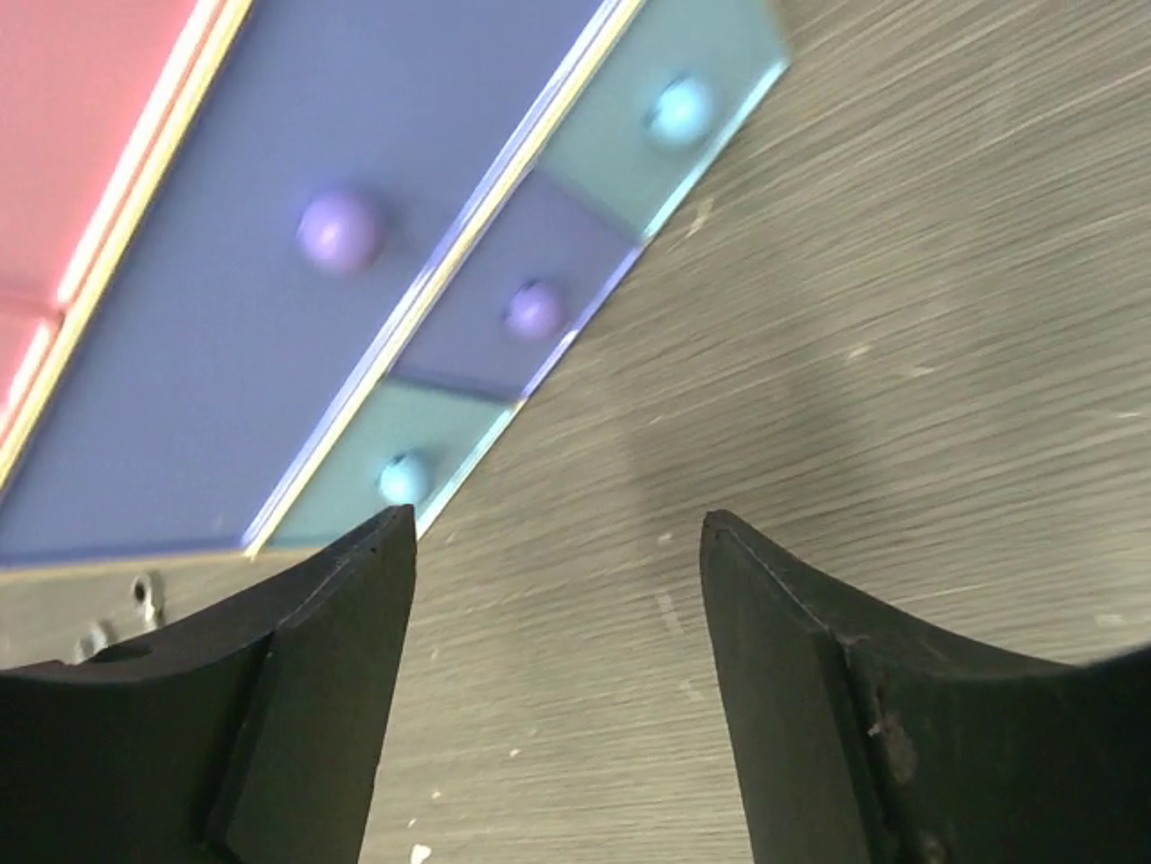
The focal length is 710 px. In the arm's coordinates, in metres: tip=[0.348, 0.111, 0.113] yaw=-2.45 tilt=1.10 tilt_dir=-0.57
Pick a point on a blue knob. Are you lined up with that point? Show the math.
Blue knob: at (680, 117)
Spot straight below the gripper: (715, 529)
Error right in the picture ~ 0.008 m (measured in the arm's xy plane; from this camera angle, the point appears left of the landing spot)
Error up in the picture ~ 0.122 m
Picture right, in the arm's axes = (cos(yaw), sin(yaw)) = (cos(-2.45), sin(-2.45)) = (-0.770, -0.638)
Picture up, in the arm's axes = (-sin(yaw), cos(yaw)) = (0.638, -0.770)
Move = error right * picture right + error up * picture up = 0.008 * (-0.770, -0.638) + 0.122 * (0.638, -0.770) = (0.072, -0.099) m
New position = tip + move = (0.348, 0.111) + (0.072, -0.099) = (0.420, 0.012) m
Distance to move = sqrt(0.072**2 + (-0.099)**2) = 0.122 m
Lined up (within 0.02 m)? 0.122 >= 0.02, so no
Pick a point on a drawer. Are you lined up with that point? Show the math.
Drawer: at (549, 260)
Spot straight below the gripper: (715, 529)
Error right in the picture ~ -0.039 m
Error up in the picture ~ 0.087 m
Picture right, in the arm's axes = (cos(yaw), sin(yaw)) = (cos(-2.45), sin(-2.45)) = (-0.770, -0.638)
Picture up, in the arm's axes = (-sin(yaw), cos(yaw)) = (0.638, -0.770)
Move = error right * picture right + error up * picture up = -0.039 * (-0.770, -0.638) + 0.087 * (0.638, -0.770) = (0.086, -0.042) m
New position = tip + move = (0.348, 0.111) + (0.086, -0.042) = (0.434, 0.069) m
Distance to move = sqrt(0.086**2 + (-0.042)**2) = 0.096 m
Lined up (within 0.02 m)? 0.096 >= 0.02, so no
